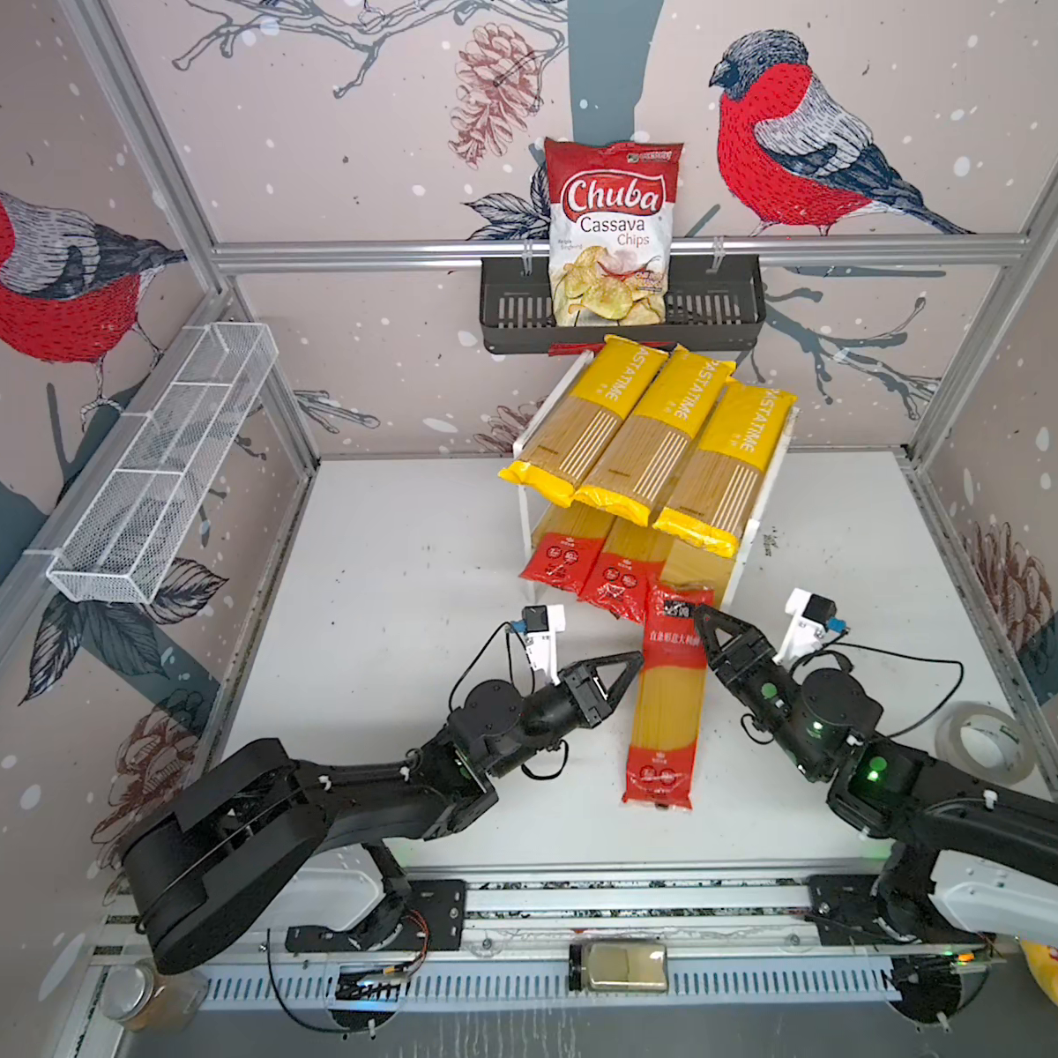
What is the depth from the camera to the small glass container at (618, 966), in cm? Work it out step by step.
Edges: (569, 966), (668, 966)
Real size: about 10.6 cm
Apparent size = 668 - 569 = 99 px
Focal length: about 640 px
Depth = focal length * real size / apparent size = 640 * 10.6 / 99 = 68.5 cm
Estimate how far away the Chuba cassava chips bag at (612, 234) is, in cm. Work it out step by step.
Edges: (610, 328), (614, 141)
Real size: about 24.4 cm
Apparent size = sqrt((614 - 610)^2 + (328 - 141)^2) = 187 px
Depth = focal length * real size / apparent size = 640 * 24.4 / 187 = 83.5 cm
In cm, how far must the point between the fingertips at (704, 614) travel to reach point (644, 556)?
13.5
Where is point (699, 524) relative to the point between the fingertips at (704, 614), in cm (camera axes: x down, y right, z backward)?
-10.9, -2.2, 8.6
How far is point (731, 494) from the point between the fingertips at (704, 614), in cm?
15.4
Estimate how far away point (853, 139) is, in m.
0.87
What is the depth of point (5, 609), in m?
0.60
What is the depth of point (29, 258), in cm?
67.3
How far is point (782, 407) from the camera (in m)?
0.79
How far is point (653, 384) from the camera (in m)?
0.83
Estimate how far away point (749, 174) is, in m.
0.90
